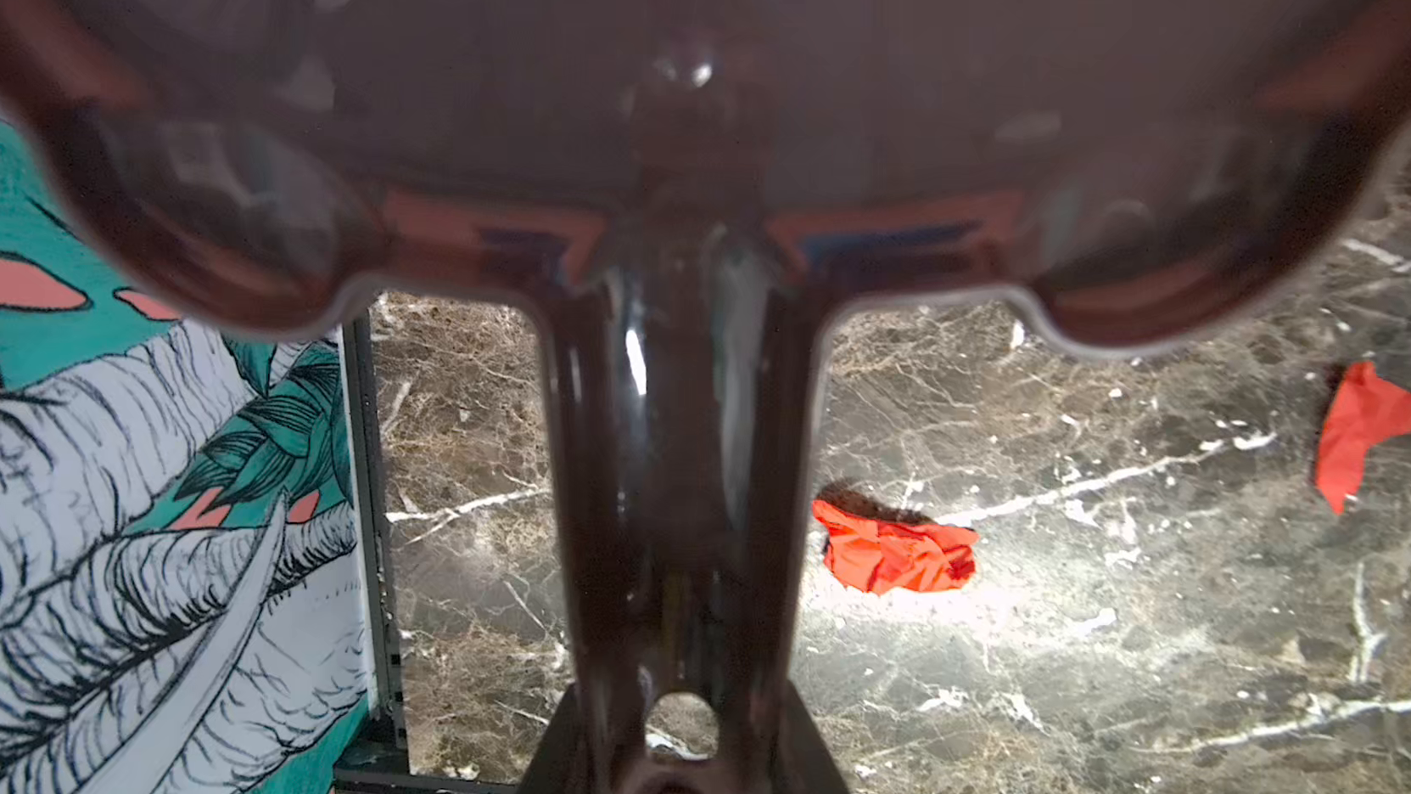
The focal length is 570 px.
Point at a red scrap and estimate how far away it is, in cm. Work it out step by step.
Position in the image: (881, 554)
Edge pixels: (829, 543), (973, 571)
Size in the image = √((973 - 829)² + (571 - 543)²) = 147 px
Actual size ≈ 8.7 cm
Depth = focal length × actual size / size in the image = 570 × 8.7 / 147 = 33.7 cm
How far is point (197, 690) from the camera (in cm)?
33.7
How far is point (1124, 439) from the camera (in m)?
0.34
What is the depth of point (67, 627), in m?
0.27
